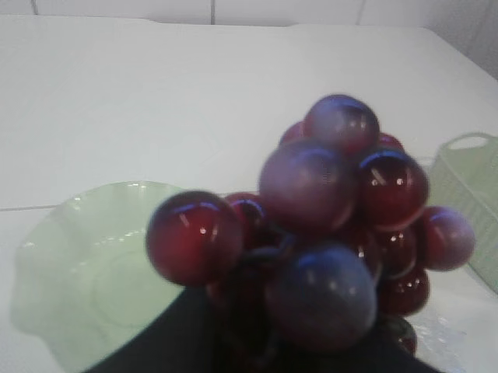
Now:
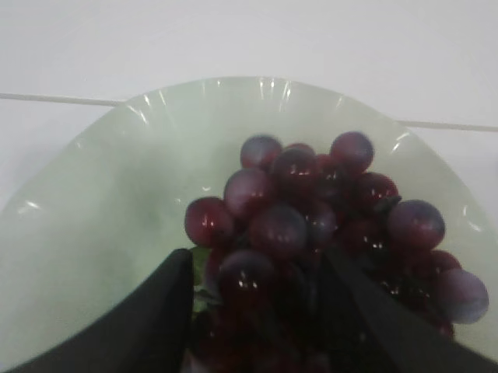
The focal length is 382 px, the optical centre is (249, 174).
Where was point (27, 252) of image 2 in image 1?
[23, 270]
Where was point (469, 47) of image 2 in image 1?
[246, 155]
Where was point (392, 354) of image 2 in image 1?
on the gripper
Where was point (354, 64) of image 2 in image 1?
[185, 172]
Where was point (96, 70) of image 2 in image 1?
[41, 194]
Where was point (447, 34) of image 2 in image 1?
[235, 151]
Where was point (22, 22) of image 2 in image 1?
out of view
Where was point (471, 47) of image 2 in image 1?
[247, 155]
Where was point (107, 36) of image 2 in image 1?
[46, 176]
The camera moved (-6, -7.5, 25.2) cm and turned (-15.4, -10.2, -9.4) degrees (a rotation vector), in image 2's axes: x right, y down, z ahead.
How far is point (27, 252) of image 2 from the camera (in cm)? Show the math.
Same point in image 1: (23, 270)
Lens distortion: small
Without the rotation = (23, 270) rotated by (15.4, 10.2, 9.4) degrees = (107, 133)
Parallax in y = 133 - 252 = -119 px
Pixels from centre = 133 - 174 = -41 px
Depth = (focal length * move down - pixels from centre * move ahead) / parallax = (382 * (-7.5) - (-41) * 25.2) / (-119) = (-2865 - (-1033.2)) / (-119) = -1831.8 / (-119) = 15.4 cm
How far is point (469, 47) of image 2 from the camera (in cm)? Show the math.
Same point in image 1: (246, 155)
Lens distortion: small
Without the rotation = (246, 155) rotated by (15.4, 10.2, 9.4) degrees = (329, 53)
Parallax in x = 329 - 469 = -140 px
Pixels from centre = 329 - 249 = 80 px
Depth = (focal length * move right - pixels from centre * move ahead) / parallax = (382 * (-6) - 80 * 25.2) / (-140) = (-2292 - 2016) / (-140) = -4308 / (-140) = 30.8 cm
